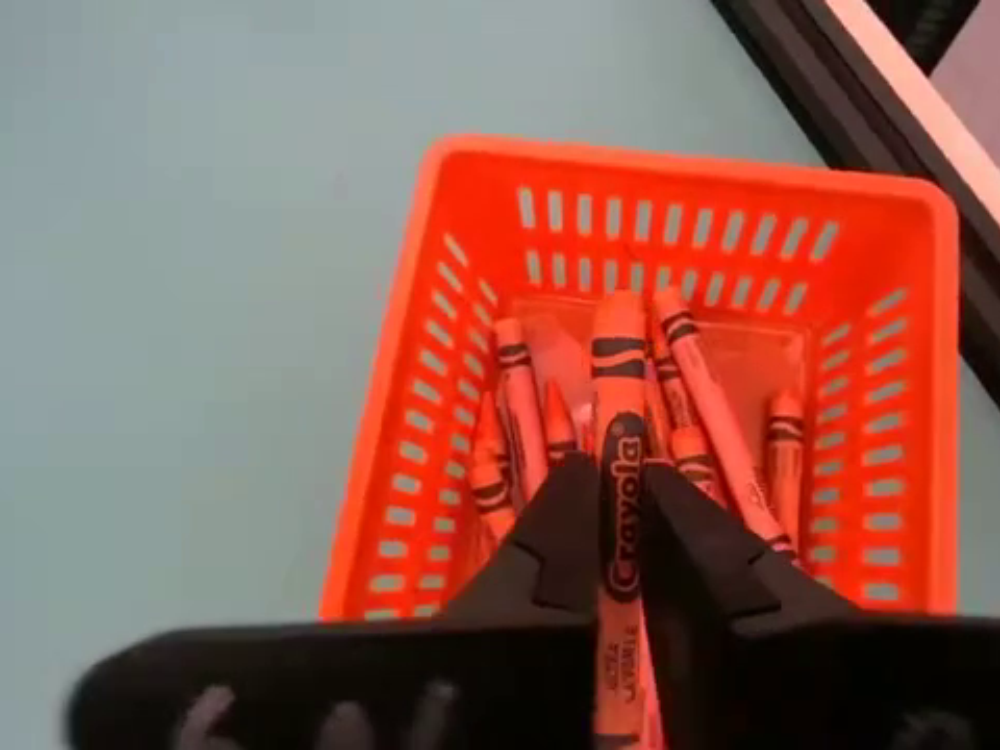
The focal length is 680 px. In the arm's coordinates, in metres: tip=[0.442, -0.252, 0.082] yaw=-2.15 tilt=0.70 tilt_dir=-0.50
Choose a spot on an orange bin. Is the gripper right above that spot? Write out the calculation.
Orange bin: at (438, 271)
Going straight down, the gripper lands at: (616, 541)
Error right in the image ≈ -0.040 m
Error up in the image ≈ 0.055 m
Image right, in the arm's axes = (cos(yaw), sin(yaw)) = (cos(-2.15), sin(-2.15)) = (-0.547, -0.837)
Image up, in the arm's axes = (-sin(yaw), cos(yaw)) = (0.837, -0.547)
Move = error right × image right + error up × image up = -0.040 × (-0.547, -0.837) + 0.055 × (0.837, -0.547) = (0.068, 0.003) m
Target = tip + move = (0.442, -0.252) + (0.068, 0.003) = (0.510, -0.249) m
Distance to move = √(0.068² + 0.003²) = 0.068 m
Lined up (within 0.02 m)? 0.068 ≥ 0.02, so no
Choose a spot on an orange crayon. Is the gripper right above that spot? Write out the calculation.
Orange crayon: at (619, 451)
Going straight down, the gripper lands at: (616, 541)
Error right in the image ≈ -0.001 m
Error up in the image ≈ 0.005 m
Image right, in the arm's axes = (cos(yaw), sin(yaw)) = (cos(-2.15), sin(-2.15)) = (-0.547, -0.837)
Image up, in the arm's axes = (-sin(yaw), cos(yaw)) = (0.837, -0.547)
Move = error right × image right + error up × image up = -0.001 × (-0.547, -0.837) + 0.005 × (0.837, -0.547) = (0.005, -0.002) m
Target = tip + move = (0.442, -0.252) + (0.005, -0.002) = (0.447, -0.254) m
Distance to move = √(0.005² + (-0.002)²) = 0.005 m
Lined up (within 0.02 m)? 0.005 < 0.02, so yes
